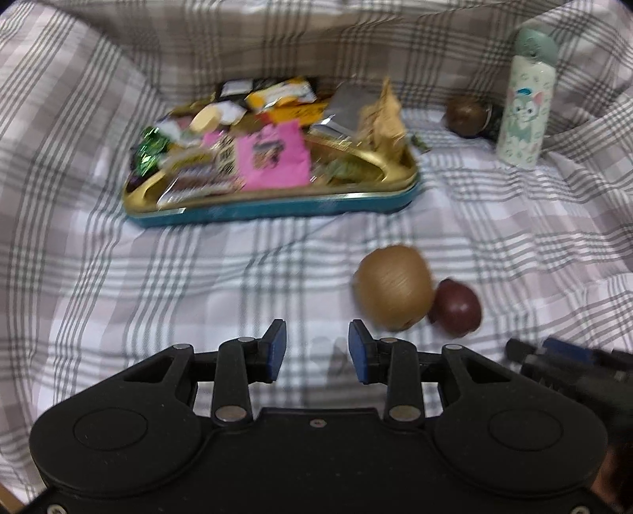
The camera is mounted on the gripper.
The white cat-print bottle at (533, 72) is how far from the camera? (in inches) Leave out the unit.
9

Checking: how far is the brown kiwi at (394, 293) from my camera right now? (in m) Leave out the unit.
0.18

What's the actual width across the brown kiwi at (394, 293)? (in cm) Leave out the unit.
5

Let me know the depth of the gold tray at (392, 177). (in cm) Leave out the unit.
25

